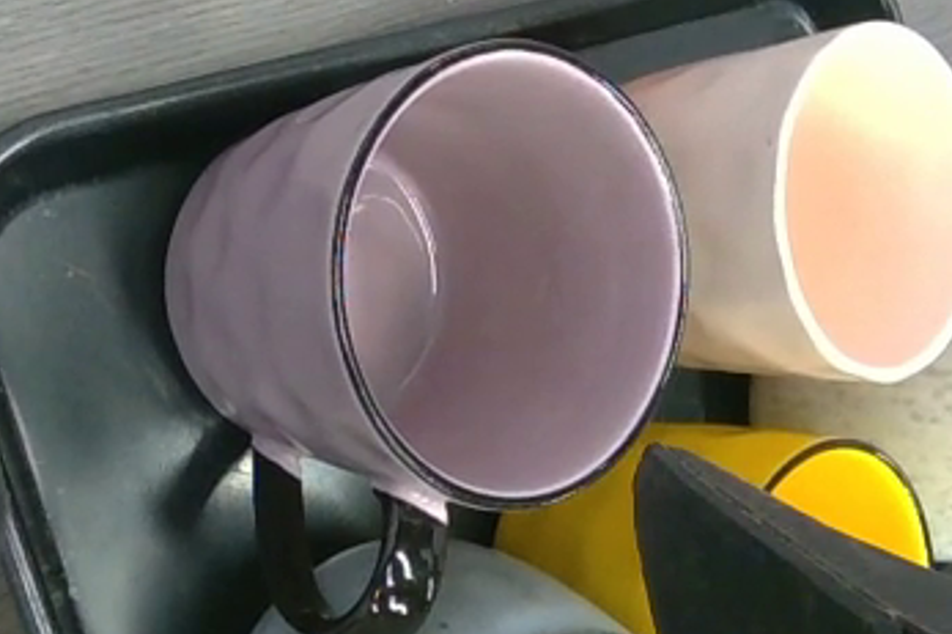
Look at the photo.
Q: Does the width of the pink cup at (426, 275) exceed 7 cm?
A: yes
Q: How far is the black tray at (133, 574) located from the pink cup at (426, 275) in centimetres? Reply in plain English.
A: Best guess: 10.5 cm.
